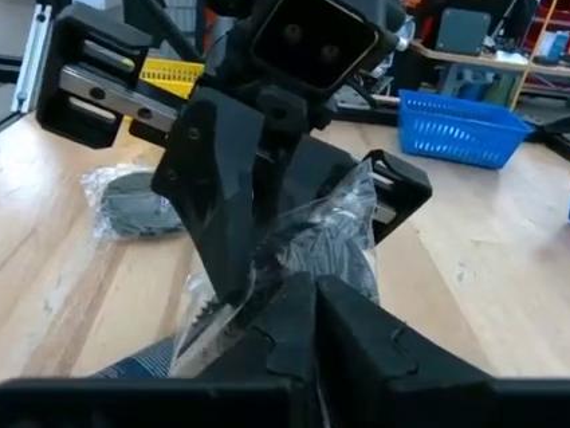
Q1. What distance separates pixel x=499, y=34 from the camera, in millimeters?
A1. approx. 2157 millimeters

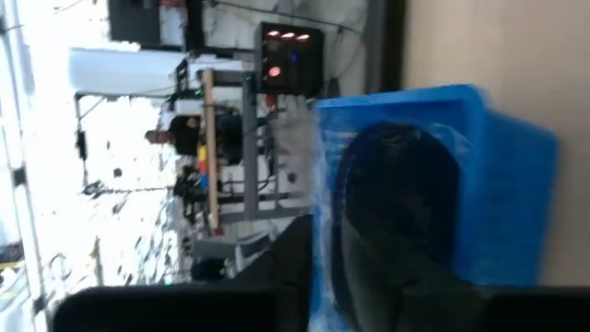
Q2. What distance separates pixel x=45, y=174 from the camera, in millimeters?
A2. approx. 3402 millimeters

